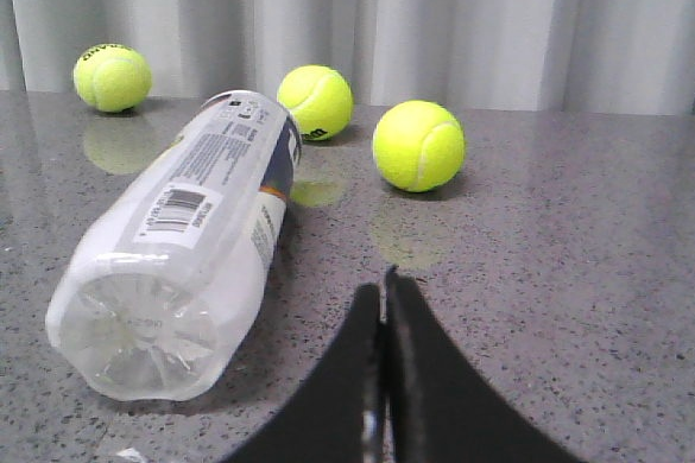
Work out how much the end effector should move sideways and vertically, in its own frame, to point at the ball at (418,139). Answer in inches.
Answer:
0.9 right and 2.0 down
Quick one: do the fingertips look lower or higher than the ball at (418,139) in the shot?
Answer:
lower
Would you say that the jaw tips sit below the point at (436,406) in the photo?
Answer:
no
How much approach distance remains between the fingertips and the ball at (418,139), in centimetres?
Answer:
27.8
